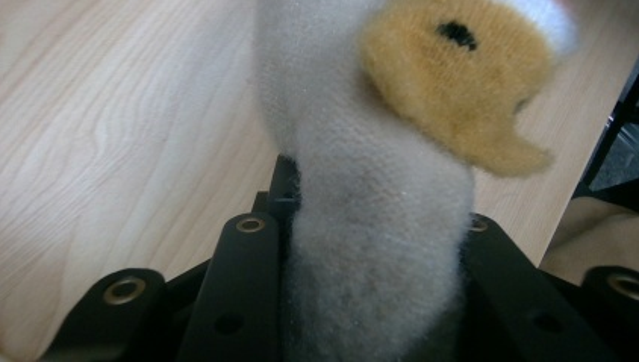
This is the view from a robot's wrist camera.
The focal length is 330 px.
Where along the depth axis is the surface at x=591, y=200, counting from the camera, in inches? 12.9 inches
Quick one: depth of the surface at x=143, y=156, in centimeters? 18.8 centimeters
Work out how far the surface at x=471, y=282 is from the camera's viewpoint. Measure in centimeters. 6.2 centimeters
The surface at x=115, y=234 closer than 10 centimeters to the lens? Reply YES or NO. NO
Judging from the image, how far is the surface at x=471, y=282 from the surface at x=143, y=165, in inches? 7.2 inches
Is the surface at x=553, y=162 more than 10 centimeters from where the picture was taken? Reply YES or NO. YES
